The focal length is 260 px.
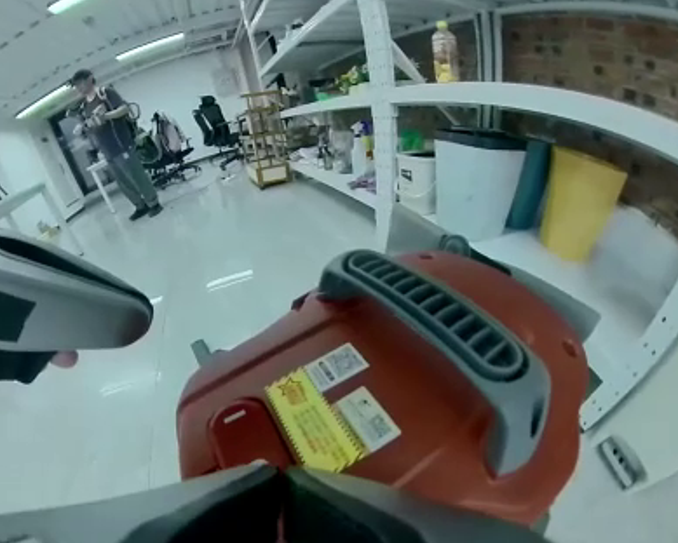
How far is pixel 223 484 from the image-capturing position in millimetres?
61

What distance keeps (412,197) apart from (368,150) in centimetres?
69.7

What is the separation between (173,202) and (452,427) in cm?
319.8

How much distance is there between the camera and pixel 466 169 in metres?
0.694

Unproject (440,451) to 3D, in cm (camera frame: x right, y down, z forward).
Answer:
(4.7, 7.2, 9.4)

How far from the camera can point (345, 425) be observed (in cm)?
10.8

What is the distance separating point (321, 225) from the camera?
1.456m

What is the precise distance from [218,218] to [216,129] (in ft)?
9.045

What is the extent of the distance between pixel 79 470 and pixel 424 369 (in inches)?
32.69

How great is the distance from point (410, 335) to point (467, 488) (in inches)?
3.23

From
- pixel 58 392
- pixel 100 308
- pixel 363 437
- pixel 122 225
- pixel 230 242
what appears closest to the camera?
pixel 100 308

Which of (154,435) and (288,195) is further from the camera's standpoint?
(288,195)

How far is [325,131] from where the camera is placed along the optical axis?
2325 mm

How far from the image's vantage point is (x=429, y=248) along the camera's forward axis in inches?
12.50

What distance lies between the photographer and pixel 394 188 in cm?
105.6

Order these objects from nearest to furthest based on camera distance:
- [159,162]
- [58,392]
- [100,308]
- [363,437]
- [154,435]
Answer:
[100,308], [363,437], [154,435], [58,392], [159,162]

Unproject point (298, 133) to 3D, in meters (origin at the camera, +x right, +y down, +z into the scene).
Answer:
(-0.327, -1.303, 2.412)

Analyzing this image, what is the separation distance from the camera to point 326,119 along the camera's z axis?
2.335m

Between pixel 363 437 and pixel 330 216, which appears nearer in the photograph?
pixel 363 437

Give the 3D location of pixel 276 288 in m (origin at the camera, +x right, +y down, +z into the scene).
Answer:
(-0.234, 0.058, 0.974)

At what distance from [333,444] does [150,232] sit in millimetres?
2305

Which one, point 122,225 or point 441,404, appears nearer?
point 441,404

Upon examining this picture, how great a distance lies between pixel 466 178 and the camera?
2.314 ft
